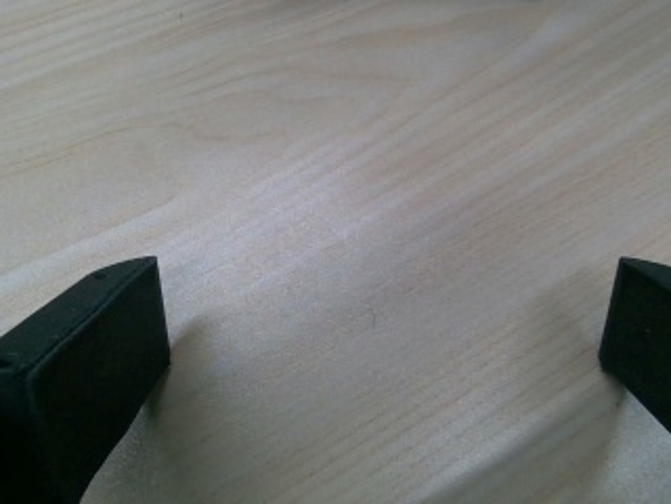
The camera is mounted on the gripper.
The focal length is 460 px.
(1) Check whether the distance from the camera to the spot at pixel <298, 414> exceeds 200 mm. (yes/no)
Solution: No
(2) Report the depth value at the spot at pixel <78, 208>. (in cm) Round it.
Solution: 15 cm
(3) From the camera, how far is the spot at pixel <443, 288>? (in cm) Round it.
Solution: 13 cm
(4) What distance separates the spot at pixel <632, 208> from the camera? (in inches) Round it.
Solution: 6 in
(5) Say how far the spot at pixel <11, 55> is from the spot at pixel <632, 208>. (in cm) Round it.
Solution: 23 cm
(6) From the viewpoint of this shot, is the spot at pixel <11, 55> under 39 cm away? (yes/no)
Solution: Yes
